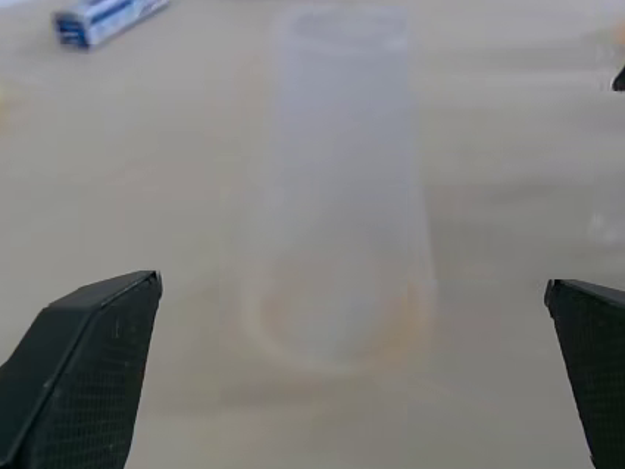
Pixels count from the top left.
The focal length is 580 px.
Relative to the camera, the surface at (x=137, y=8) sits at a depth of 59.8 cm.
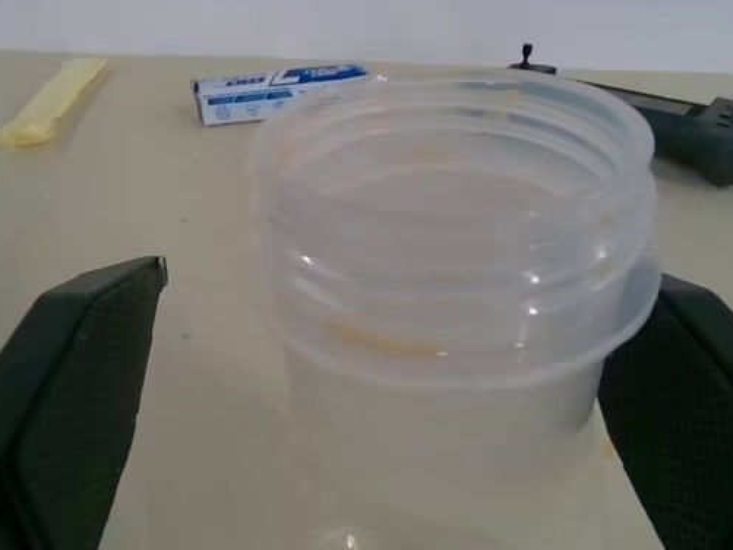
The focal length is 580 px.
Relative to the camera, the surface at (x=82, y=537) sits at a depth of 6.5 cm.
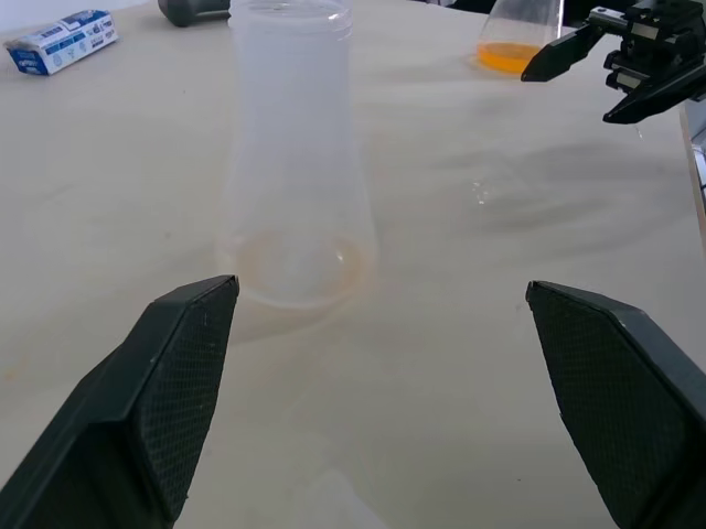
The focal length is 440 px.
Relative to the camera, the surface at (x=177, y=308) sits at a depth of 7.4 cm.
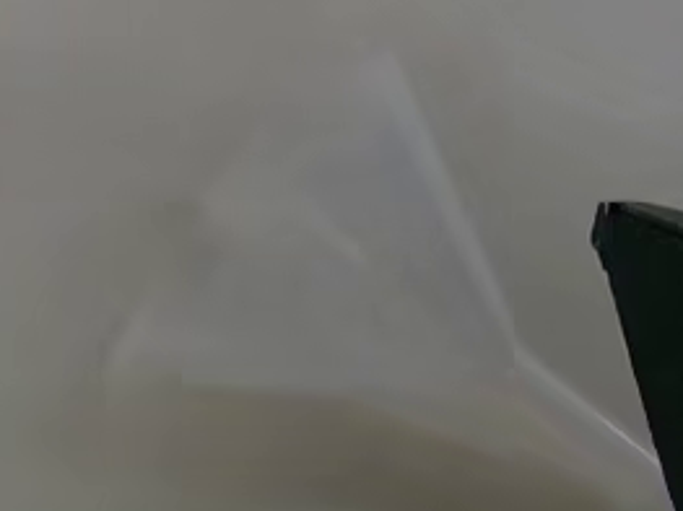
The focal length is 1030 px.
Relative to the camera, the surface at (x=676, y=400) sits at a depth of 9.4 cm.
